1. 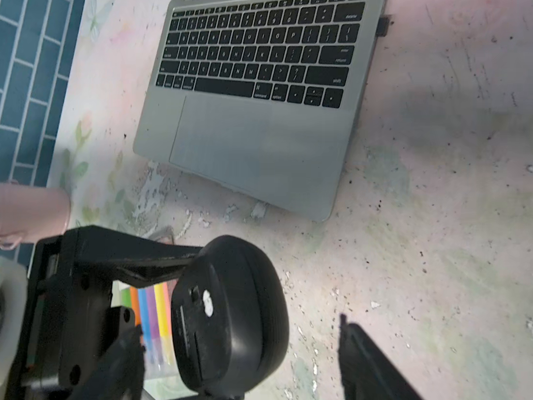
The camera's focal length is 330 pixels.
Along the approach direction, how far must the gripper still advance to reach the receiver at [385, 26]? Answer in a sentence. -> Looking down the gripper's axis, the fingertips are behind the receiver at [385, 26] by 23.5cm.
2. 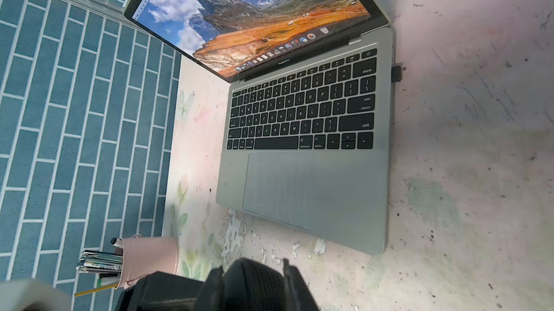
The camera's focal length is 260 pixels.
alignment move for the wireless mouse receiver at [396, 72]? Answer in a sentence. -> Lining the jaws up with the wireless mouse receiver at [396, 72] requires a translation of 14.6cm right and 2.2cm up.
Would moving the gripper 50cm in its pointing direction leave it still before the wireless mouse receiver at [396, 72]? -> Nope.
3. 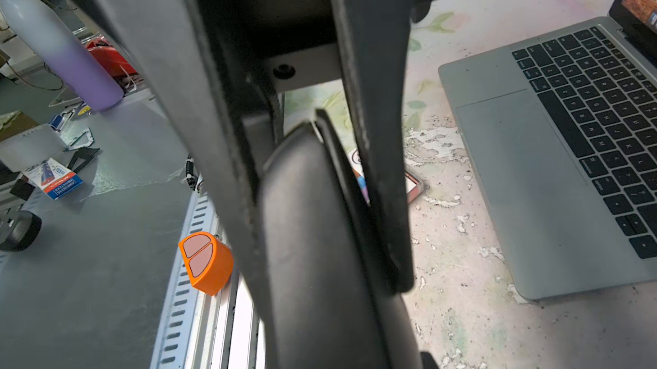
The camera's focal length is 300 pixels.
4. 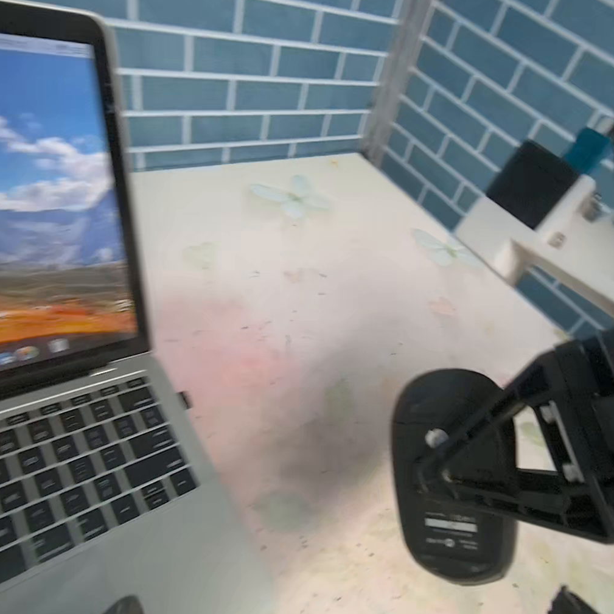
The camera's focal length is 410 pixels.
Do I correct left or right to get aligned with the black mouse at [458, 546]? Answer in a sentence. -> To line up with the black mouse at [458, 546], the gripper must shift right.
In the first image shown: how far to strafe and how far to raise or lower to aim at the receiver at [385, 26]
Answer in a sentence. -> The horizontal and vertical correction to target the receiver at [385, 26] is 12.9cm right and 5.3cm up.
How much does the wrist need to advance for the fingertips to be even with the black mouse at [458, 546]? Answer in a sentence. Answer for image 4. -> The fingertips would come level with the black mouse at [458, 546] after a forward move of 7.1cm.
